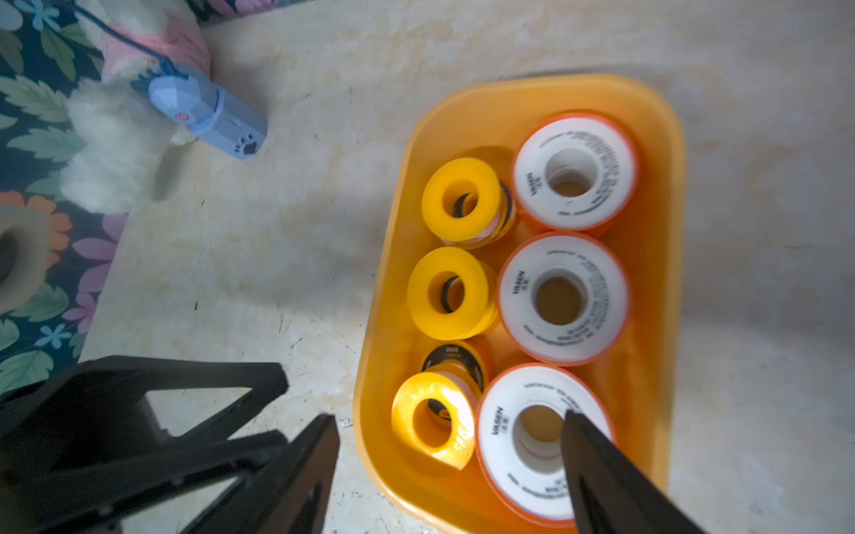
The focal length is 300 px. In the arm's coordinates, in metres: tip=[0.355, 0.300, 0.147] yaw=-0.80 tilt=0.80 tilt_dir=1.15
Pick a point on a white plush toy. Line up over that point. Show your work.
White plush toy: at (116, 138)
Going straight down, the gripper lands at: (489, 395)
Gap right in the picture ≈ -0.341 m
Gap up in the picture ≈ 0.203 m
Picture right, in the arm's axes = (cos(yaw), sin(yaw)) = (cos(-0.80), sin(-0.80)) = (0.697, -0.717)
Picture up, in the arm's axes = (-sin(yaw), cos(yaw)) = (0.717, 0.697)
Move = gap right × picture right + gap up × picture up = -0.341 × (0.697, -0.717) + 0.203 × (0.717, 0.697) = (-0.092, 0.386) m
Target = tip + move = (0.355, 0.300) + (-0.092, 0.386) = (0.263, 0.686) m
Length of the move = √((-0.092)² + 0.386²) = 0.397 m
Lined up already (within 0.02 m)? 0.397 ≥ 0.02, so no
